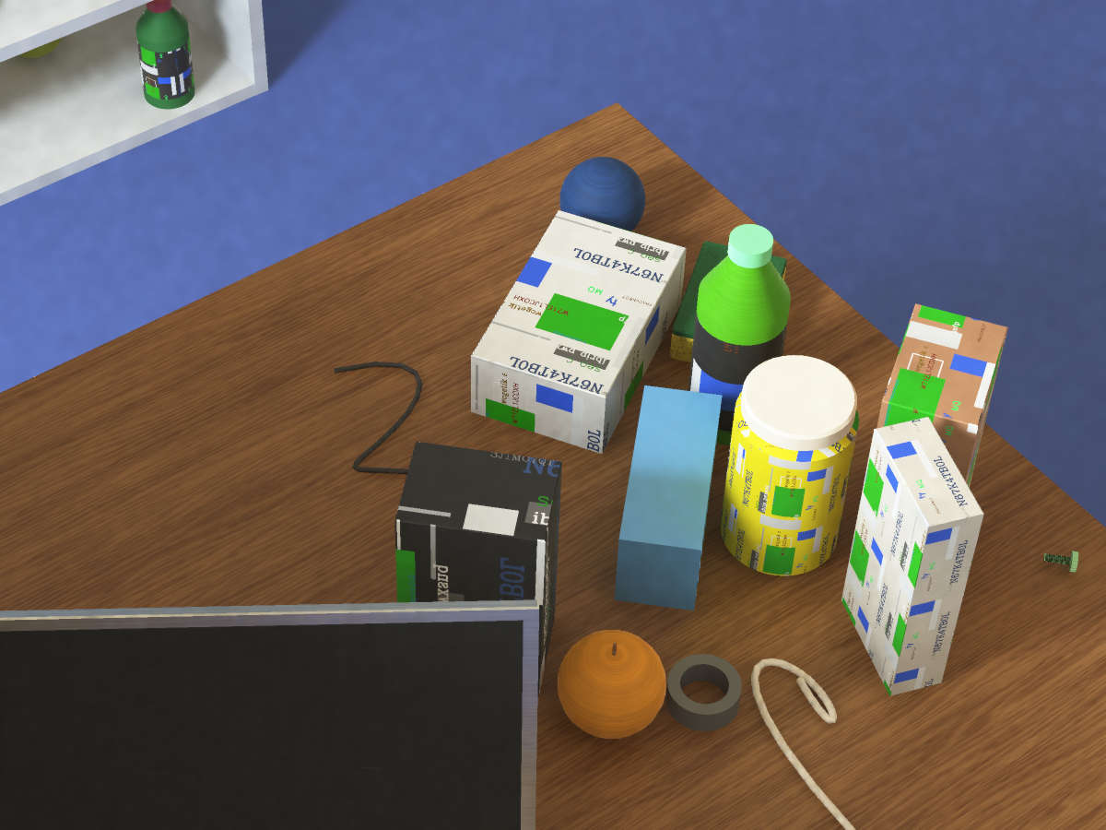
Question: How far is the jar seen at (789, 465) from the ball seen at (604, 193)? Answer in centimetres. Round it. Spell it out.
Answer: thirty-five centimetres

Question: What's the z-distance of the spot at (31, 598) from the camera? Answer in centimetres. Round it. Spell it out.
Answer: one hundred sixty-one centimetres

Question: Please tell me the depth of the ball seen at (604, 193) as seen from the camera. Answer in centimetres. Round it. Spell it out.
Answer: one hundred eighty-one centimetres

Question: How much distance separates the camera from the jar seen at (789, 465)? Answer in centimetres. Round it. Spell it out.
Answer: one hundred fifty-five centimetres

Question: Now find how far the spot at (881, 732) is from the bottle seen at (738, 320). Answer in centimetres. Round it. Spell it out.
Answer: thirty centimetres

